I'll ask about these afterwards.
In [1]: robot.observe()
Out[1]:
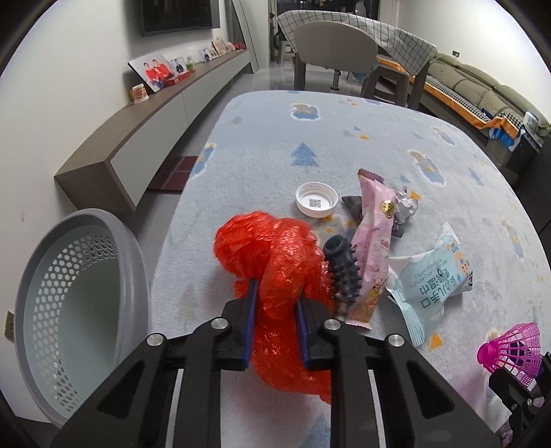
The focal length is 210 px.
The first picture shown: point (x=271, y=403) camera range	0.106 m
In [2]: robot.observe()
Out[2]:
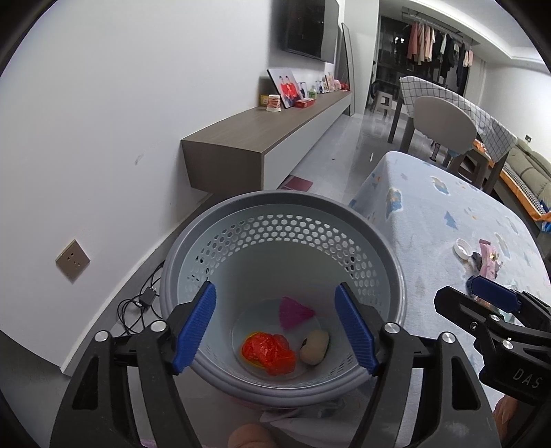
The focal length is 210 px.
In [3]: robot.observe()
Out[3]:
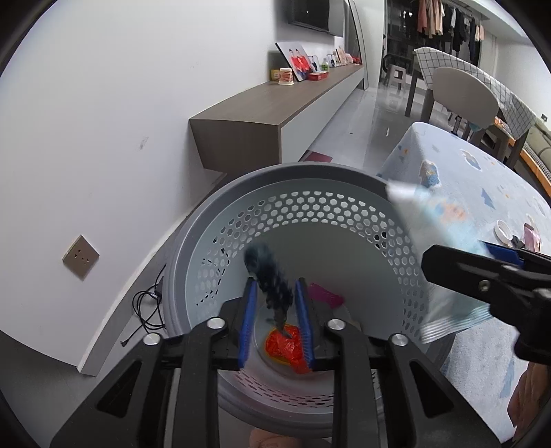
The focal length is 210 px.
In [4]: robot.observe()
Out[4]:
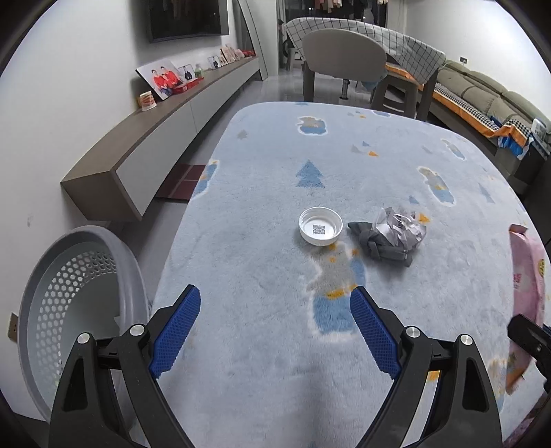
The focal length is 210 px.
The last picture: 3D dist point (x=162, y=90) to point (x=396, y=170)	1.069 m
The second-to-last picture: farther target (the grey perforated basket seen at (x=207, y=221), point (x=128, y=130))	point (x=128, y=130)
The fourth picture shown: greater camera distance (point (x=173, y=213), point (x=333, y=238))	point (x=173, y=213)
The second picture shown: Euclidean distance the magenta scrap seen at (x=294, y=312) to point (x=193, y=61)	0.818 m
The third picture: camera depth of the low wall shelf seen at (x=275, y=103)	0.610 m
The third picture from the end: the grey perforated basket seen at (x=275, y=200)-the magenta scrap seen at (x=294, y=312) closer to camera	the grey perforated basket
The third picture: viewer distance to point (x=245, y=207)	0.244 m
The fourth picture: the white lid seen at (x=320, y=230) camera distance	0.199 m
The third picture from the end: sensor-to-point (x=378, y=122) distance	2.688 m
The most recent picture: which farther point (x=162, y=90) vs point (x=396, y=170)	point (x=162, y=90)
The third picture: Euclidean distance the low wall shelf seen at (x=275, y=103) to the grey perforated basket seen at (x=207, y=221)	0.581 m
